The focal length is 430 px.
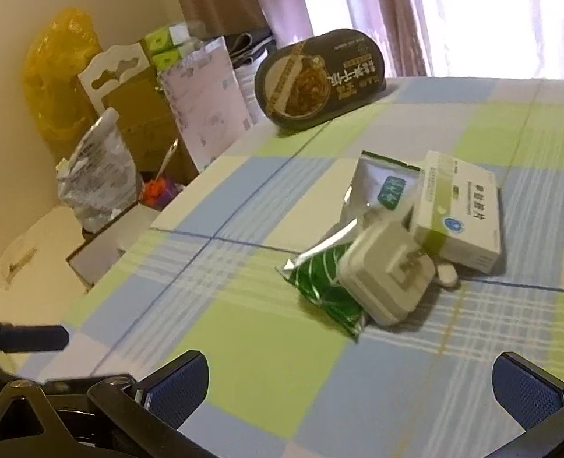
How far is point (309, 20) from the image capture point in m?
1.560

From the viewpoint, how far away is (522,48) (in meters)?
1.223

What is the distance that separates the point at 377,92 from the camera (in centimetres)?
66.5

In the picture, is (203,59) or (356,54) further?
(203,59)

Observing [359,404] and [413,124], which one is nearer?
[359,404]

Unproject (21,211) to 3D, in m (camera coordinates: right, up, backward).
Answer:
(-1.041, 0.080, -1.507)

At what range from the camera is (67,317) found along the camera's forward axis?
0.473 metres

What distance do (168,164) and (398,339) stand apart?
1089 mm

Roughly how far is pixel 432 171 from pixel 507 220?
0.274 ft

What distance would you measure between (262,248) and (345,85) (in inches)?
13.00

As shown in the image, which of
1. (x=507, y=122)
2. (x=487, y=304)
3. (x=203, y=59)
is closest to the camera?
(x=487, y=304)

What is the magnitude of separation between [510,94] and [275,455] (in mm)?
578

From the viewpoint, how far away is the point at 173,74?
3.977 feet

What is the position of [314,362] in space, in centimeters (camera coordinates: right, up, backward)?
(2.3, -9.8, -31.1)

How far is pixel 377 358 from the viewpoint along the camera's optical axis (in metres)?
0.296

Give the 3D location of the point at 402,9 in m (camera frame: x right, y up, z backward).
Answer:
(0.386, 0.763, -1.324)

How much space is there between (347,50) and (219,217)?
32.9 centimetres

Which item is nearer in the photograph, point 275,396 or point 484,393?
point 484,393

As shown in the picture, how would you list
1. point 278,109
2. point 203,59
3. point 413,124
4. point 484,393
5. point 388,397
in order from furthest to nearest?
point 203,59
point 278,109
point 413,124
point 388,397
point 484,393

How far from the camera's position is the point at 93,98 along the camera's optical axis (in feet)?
4.479

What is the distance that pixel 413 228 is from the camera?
327 mm

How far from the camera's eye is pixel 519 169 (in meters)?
0.414

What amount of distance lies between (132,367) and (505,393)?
337mm
